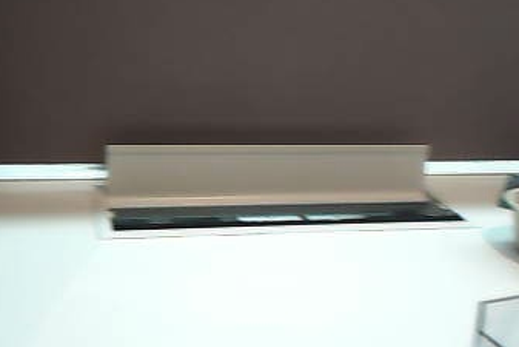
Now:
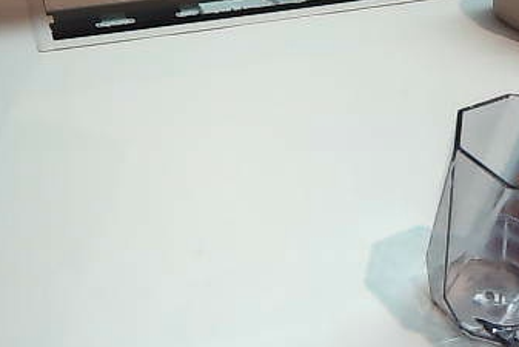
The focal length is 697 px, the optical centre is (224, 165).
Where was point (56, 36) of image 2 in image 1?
[116, 228]
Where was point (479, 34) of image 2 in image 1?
[501, 262]
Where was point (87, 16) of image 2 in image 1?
[144, 214]
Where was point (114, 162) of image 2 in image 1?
[157, 339]
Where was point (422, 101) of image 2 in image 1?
[448, 313]
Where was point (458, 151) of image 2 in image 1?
[480, 336]
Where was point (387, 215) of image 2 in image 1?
out of view
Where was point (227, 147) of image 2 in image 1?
[262, 336]
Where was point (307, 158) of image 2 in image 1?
out of view
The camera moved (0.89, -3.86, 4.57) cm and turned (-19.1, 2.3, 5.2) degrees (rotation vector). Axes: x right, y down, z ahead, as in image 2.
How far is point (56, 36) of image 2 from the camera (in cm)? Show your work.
Same point in image 1: (116, 228)
Lens distortion: small
With the camera's turn undone = (116, 228) rotated by (19.1, -2.3, -5.2) degrees = (80, 3)
Shift in y = 3 - 36 = -33 px
Pixels from centre = 3 - 165 = -162 px
Depth = (focal length * move down - pixels from centre * move ahead) / shift = (697 * (-3.86) - (-162) * 4.57) / (-33) = (-2690.42 - (-740.34)) / (-33) = -1950.08 / (-33) = 59.1 cm
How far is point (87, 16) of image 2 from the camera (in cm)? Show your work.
Same point in image 1: (144, 214)
Lens distortion: small
With the camera's turn undone = (144, 214) rotated by (19.1, -2.3, -5.2) degrees = (106, -14)
Shift in y = -14 - 16 = -30 px
Pixels from centre = -14 - 165 = -179 px
Depth = (focal length * move down - pixels from centre * move ahead) / shift = (697 * (-3.86) - (-179) * 4.57) / (-30) = (-2690.42 - (-818.03)) / (-30) = -1872.39 / (-30) = 62.4 cm
